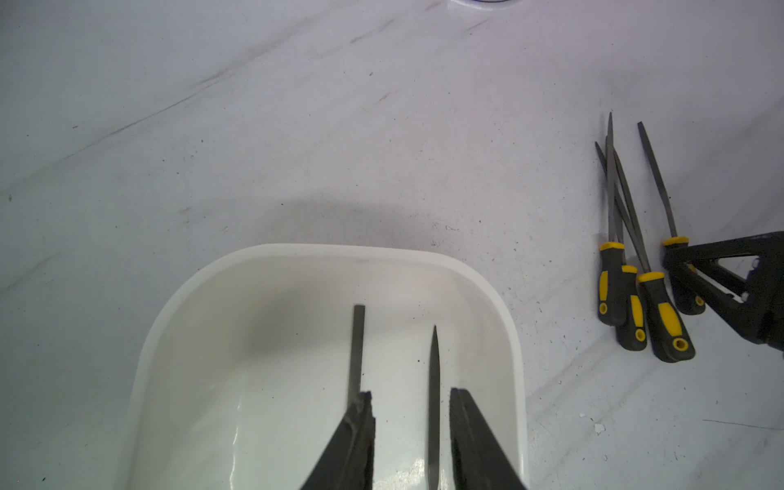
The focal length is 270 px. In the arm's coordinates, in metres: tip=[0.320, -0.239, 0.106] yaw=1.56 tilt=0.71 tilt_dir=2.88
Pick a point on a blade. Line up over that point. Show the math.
Blade: pixel (643, 135)
Going straight down, the gripper lands at: (375, 357)
Error right in the image ≈ 0.249 m
Error up in the image ≈ 0.179 m
Image right, in the arm's axes = (cos(yaw), sin(yaw)) = (cos(1.56), sin(1.56)) = (0.011, 1.000)
Image up, in the arm's axes = (-sin(yaw), cos(yaw)) = (-1.000, 0.011)
Move = error right * image right + error up * image up = 0.249 * (0.011, 1.000) + 0.179 * (-1.000, 0.011) = (-0.176, 0.251) m
Goal = tip + move = (0.320, -0.239) + (-0.176, 0.251) = (0.144, 0.012) m
Distance to move = sqrt((-0.176)^2 + 0.251^2) = 0.307 m
Lined up before moving (within 0.02 m)? 0.307 >= 0.02, so no
